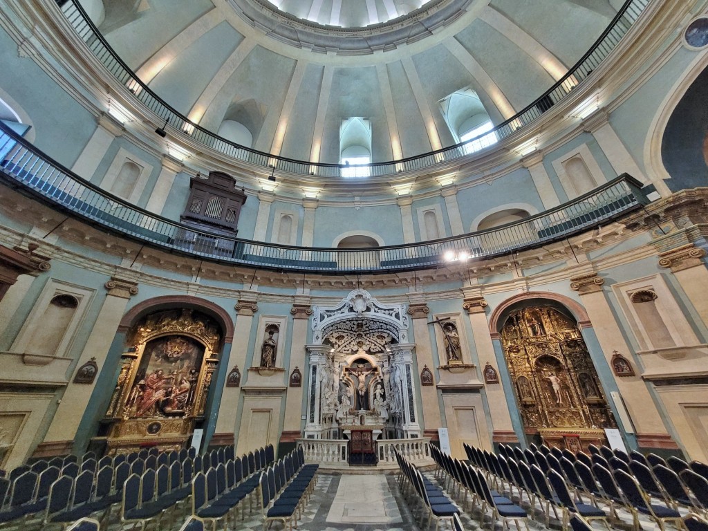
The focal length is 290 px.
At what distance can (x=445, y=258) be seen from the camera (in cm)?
1059

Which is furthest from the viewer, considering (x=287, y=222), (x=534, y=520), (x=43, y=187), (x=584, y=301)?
(x=287, y=222)

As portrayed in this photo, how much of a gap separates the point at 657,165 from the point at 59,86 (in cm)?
1738

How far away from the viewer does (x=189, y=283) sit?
973 centimetres

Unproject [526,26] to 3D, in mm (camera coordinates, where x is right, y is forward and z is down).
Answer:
(7774, 13117, -10766)

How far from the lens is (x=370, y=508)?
201 inches

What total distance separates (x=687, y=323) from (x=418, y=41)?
54.1ft

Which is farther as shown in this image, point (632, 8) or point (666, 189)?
point (632, 8)

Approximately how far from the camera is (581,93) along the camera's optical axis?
1017 centimetres

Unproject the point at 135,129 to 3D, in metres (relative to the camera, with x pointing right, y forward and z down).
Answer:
(-8.05, 10.74, -5.01)

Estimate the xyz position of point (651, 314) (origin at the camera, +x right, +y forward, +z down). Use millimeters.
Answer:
(7578, 7410, 1241)

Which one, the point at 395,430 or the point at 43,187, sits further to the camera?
the point at 395,430

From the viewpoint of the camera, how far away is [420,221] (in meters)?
13.0

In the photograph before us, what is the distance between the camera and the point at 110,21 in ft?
37.8

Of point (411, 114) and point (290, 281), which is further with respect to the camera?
point (411, 114)

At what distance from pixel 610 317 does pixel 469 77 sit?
43.1 ft

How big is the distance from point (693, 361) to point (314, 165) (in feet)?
48.5

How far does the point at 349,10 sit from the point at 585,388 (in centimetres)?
2223

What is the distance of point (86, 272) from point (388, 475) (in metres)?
9.72

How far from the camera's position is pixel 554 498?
13.6ft

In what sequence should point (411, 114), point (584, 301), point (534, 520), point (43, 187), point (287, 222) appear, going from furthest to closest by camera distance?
point (411, 114)
point (287, 222)
point (584, 301)
point (43, 187)
point (534, 520)

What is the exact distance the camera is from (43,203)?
7.00 meters

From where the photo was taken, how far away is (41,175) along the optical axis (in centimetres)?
737
